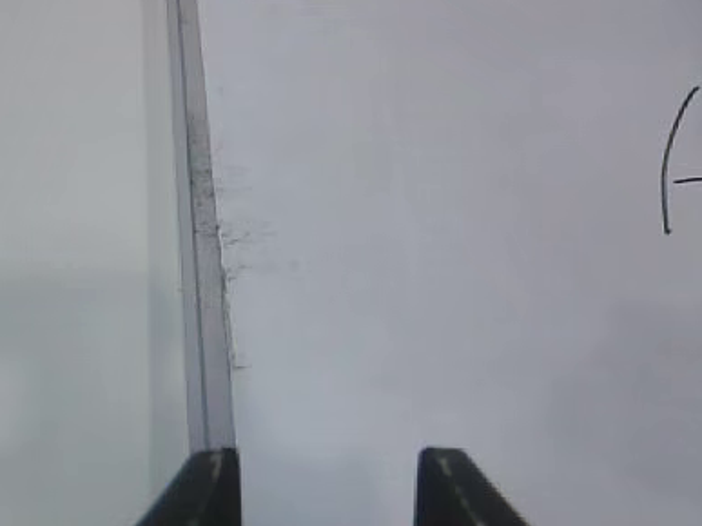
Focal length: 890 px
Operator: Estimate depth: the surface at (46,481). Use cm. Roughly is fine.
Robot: 32 cm.
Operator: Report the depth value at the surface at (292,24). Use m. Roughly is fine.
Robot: The depth is 0.48 m.
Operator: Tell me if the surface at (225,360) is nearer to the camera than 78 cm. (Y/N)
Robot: Y.
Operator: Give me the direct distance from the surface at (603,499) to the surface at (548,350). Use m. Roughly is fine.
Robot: Roughly 0.06 m in a straight line.
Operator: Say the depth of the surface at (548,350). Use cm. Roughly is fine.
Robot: Somewhere near 36 cm.
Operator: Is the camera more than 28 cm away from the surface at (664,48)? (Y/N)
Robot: Y.
